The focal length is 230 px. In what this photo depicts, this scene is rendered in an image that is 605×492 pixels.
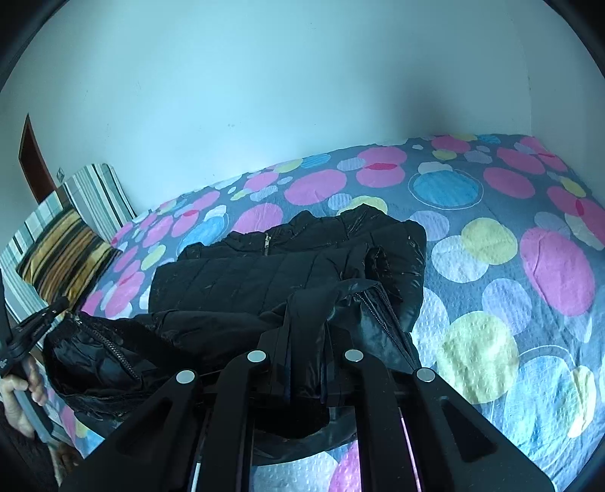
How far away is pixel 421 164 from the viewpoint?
1.600ft

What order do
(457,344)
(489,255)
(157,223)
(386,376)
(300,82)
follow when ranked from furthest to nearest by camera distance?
(157,223) → (300,82) → (489,255) → (457,344) → (386,376)

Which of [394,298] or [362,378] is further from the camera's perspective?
[394,298]

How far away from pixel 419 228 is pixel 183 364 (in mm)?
321

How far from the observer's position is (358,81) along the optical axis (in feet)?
1.764

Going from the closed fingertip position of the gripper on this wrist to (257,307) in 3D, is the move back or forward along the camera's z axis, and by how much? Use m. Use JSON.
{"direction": "forward", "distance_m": 0.136}

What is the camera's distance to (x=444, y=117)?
54.8 cm

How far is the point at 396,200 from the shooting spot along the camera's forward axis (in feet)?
1.361

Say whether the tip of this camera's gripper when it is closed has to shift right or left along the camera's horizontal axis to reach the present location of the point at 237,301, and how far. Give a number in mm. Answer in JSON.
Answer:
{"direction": "left", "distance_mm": 89}

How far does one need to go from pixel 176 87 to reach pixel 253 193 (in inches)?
21.45

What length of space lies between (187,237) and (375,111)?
26.32 inches

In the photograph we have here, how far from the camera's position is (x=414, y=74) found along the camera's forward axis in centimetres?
48.2

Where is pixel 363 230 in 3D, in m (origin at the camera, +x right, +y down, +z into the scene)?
(0.084, -0.034, 0.333)

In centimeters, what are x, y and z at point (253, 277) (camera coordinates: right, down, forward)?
(-7.2, 3.2, 30.8)

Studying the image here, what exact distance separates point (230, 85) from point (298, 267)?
2.232 feet

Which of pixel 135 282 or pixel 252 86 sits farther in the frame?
pixel 252 86

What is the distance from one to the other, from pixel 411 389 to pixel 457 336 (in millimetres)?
195

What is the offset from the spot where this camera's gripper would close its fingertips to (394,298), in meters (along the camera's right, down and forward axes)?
(0.090, 0.010, 0.095)

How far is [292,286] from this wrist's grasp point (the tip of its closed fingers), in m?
0.144

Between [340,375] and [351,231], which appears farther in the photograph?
[351,231]

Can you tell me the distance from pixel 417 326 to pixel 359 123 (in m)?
0.632

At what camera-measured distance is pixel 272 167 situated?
0.752m

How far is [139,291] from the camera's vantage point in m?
0.468

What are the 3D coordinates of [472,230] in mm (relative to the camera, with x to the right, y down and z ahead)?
(260, -36, 297)

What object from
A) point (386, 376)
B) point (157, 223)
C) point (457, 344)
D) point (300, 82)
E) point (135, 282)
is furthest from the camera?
point (157, 223)

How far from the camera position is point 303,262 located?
30.4 cm

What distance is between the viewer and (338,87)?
562 millimetres
